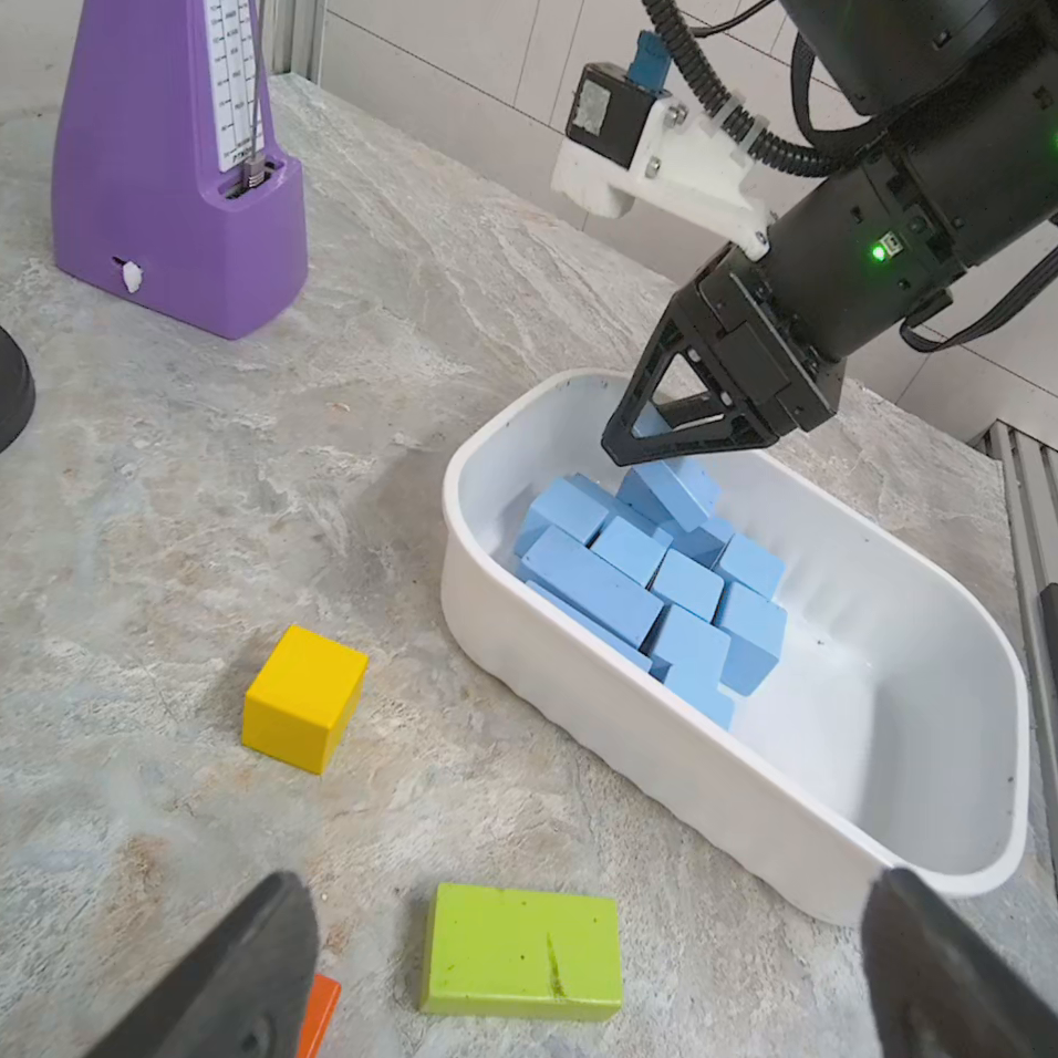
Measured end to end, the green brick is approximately 0.060 meters.
